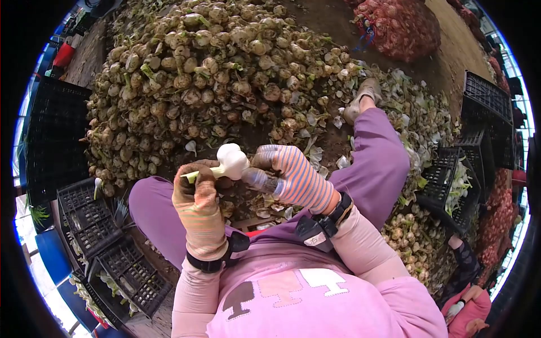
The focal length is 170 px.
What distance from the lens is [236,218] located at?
61.8cm

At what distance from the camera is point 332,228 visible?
228mm

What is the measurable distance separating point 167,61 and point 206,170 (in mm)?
380

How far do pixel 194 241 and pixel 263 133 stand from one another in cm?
44.9

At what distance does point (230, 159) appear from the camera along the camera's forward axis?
21.3 cm

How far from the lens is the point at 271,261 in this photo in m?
0.275

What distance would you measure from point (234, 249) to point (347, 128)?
0.576 m

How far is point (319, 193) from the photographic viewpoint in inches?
9.01

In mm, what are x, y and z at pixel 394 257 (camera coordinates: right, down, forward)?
(209, 144, 229)

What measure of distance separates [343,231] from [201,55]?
1.808ft

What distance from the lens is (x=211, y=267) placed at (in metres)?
0.216

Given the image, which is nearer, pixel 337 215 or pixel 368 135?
pixel 337 215

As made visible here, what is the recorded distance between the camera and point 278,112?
54.8 cm

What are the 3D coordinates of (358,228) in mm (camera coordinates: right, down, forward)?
(130, 84, 244)

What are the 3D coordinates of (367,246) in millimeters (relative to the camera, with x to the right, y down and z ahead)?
(148, 114, 236)

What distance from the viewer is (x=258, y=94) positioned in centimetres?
51.1

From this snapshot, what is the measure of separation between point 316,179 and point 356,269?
20.0 centimetres

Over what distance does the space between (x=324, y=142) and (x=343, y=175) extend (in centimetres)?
29.2

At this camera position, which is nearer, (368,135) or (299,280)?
(299,280)

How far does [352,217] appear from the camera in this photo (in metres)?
0.237
